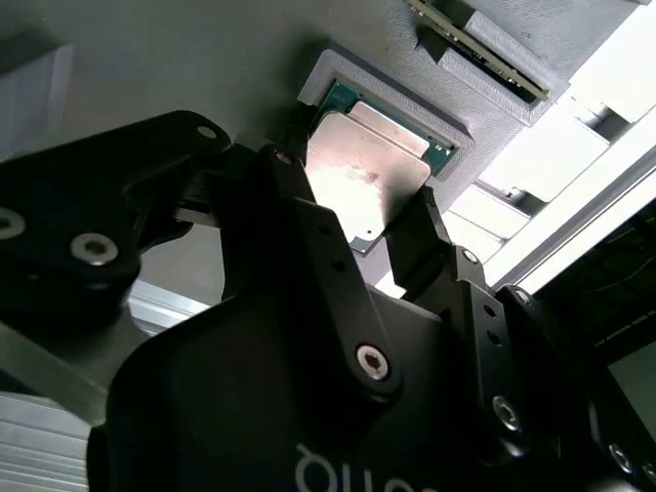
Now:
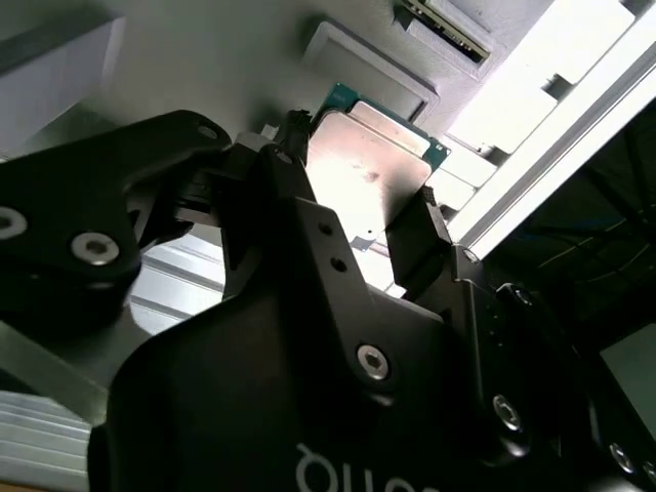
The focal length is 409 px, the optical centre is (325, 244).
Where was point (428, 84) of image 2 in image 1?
[458, 124]
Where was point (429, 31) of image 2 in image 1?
[470, 64]
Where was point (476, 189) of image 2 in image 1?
[504, 240]
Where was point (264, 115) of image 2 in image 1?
hidden
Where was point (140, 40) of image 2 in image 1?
[95, 68]
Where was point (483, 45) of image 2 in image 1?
[538, 81]
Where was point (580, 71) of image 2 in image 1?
[641, 108]
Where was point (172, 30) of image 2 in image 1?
[135, 56]
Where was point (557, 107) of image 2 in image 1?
[608, 150]
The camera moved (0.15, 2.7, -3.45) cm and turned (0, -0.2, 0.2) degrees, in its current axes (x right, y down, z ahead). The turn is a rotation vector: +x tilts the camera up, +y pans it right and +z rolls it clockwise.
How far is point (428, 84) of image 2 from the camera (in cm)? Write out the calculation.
Match in image 1: (458, 124)
Lens distortion: small
With the camera's turn undone = (458, 124) rotated by (0, 0.2, -0.2) degrees = (459, 123)
Disparity in y = 123 − 84 = 39 px
Pixels from centre = 123 − 244 = -121 px
Depth = (focal length × move down − pixels from centre × move ahead) ÷ disparity = (409 × 2.7 − (-121) × (-3.45)) ÷ 39 = (1104.3 − 417.45) ÷ 39 = 686.85 ÷ 39 = 17.6 cm
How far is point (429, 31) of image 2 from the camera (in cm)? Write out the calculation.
Match in image 1: (470, 64)
Lens distortion: small
With the camera's turn undone = (470, 64) rotated by (0, 0.2, -0.2) degrees = (471, 63)
Disparity in x = 471 − 429 = 42 px
Pixels from centre = 471 − 325 = 146 px
Depth = (focal length × move right − pixels from centre × move ahead) ÷ disparity = (409 × 0.15 − 146 × (-3.45)) ÷ 42 = (61.35 − (-503.7)) ÷ 42 = 565.05 ÷ 42 = 13.5 cm
